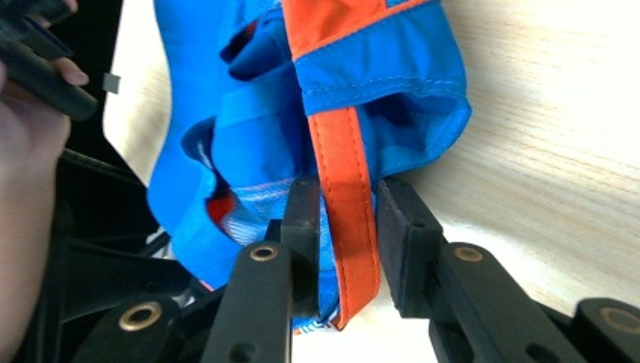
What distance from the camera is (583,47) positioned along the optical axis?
0.338ft

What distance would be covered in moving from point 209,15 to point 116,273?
34.1 cm

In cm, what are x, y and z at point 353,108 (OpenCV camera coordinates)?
(1.0, -2.0, 9.2)

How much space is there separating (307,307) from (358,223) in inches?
1.18

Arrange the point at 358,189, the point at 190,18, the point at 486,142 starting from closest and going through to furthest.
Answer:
the point at 358,189 → the point at 486,142 → the point at 190,18

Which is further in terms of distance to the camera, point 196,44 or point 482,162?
point 196,44

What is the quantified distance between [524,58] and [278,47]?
95 millimetres

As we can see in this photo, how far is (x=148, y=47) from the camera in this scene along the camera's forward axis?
1.032ft

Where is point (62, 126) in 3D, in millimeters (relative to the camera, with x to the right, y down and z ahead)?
(-195, -42, 247)

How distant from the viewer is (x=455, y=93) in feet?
0.298

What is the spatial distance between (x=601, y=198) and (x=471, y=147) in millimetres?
42

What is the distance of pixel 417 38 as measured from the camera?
9.1 cm

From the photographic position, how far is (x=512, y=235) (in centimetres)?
11.5

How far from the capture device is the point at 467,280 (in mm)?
61

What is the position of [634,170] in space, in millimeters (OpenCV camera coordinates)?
(92, -3, 95)

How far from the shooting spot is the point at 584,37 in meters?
0.103

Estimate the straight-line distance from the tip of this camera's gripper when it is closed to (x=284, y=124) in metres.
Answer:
0.043

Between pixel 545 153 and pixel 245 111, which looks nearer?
pixel 545 153

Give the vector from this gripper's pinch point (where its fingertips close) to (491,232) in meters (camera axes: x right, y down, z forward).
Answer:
(0.054, 0.012, 0.007)

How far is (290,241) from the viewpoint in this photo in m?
0.073

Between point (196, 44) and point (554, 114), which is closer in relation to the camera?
point (554, 114)

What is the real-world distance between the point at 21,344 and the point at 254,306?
39.1 cm

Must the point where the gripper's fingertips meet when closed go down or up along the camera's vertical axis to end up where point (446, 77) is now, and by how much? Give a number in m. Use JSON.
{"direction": "up", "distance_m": 0.035}

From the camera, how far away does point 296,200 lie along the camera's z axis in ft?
0.283

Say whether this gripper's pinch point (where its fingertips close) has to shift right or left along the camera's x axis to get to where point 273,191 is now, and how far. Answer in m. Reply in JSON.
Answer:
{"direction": "left", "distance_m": 0.028}

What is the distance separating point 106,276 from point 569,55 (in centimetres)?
46.4

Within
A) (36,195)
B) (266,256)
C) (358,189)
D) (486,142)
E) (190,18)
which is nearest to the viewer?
(266,256)
